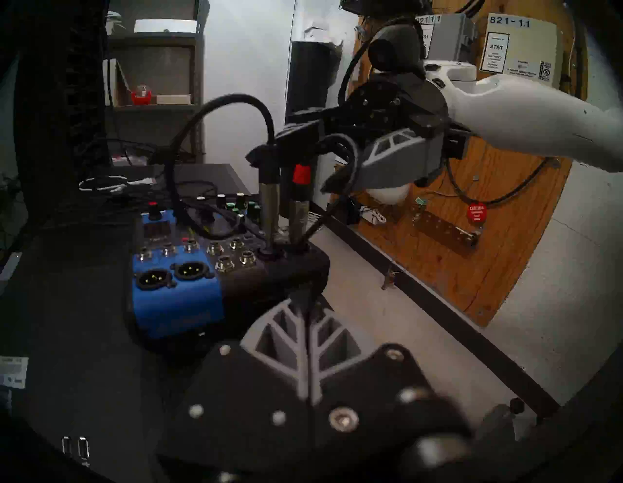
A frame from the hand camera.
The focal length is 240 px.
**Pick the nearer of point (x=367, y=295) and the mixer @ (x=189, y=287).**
Pretty sure it's the mixer @ (x=189, y=287).

